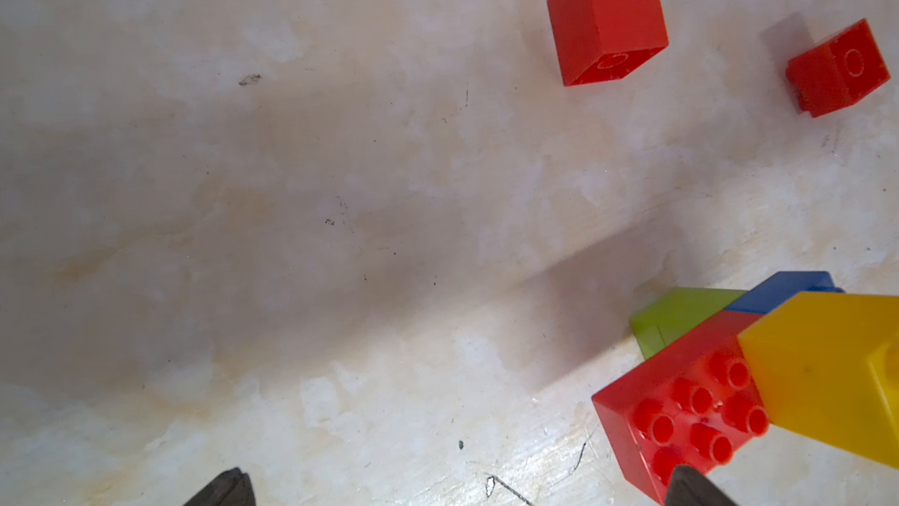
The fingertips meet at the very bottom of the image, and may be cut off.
Straight-line range from the fingertips to the green brick at <686, 306>: 14 cm.
Seen from the wrist camera, the yellow brick at <858, 363> is offset from the fingertips by 10 cm to the right.
